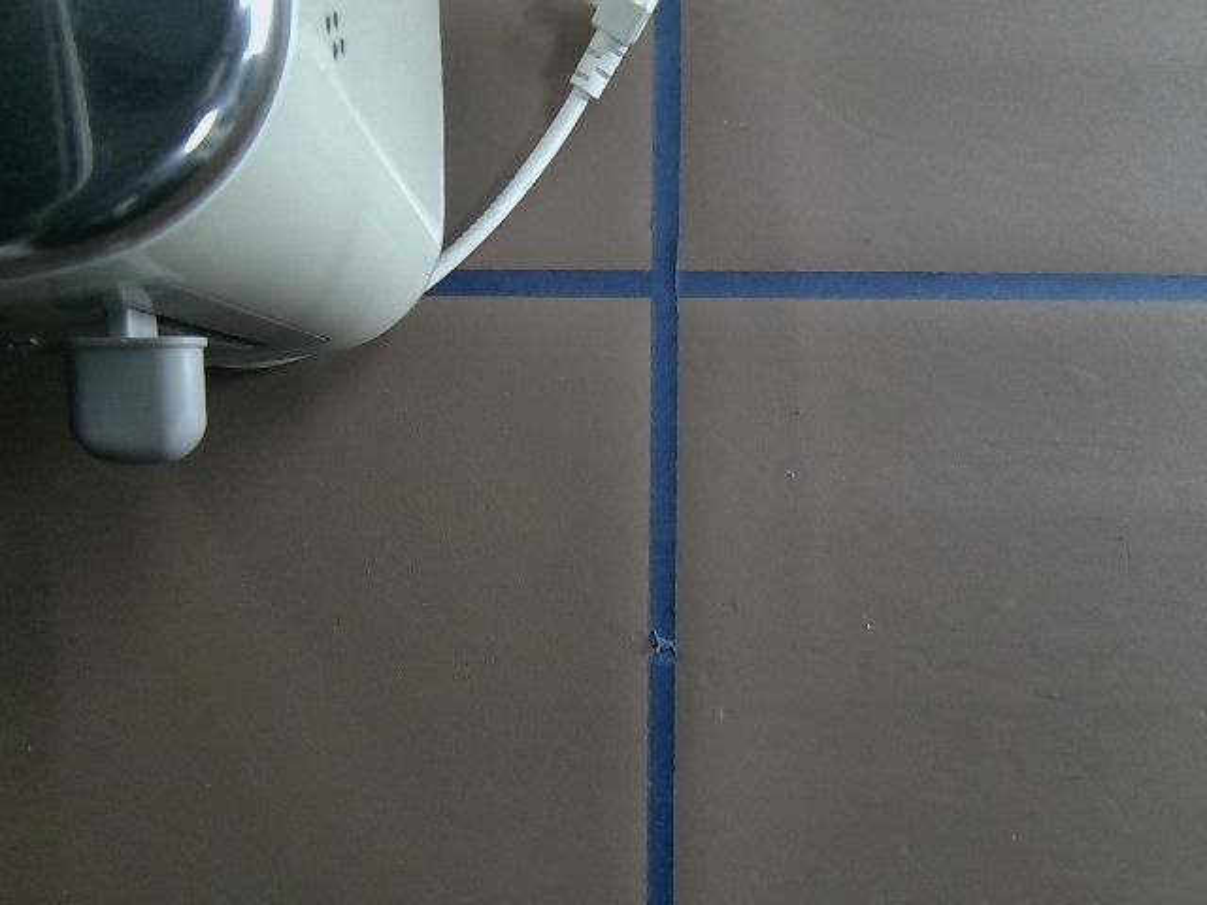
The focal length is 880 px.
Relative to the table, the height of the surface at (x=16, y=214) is 184mm.
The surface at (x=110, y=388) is 142mm above the table.
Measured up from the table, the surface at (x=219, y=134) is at 182mm.
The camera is 322mm above the table.
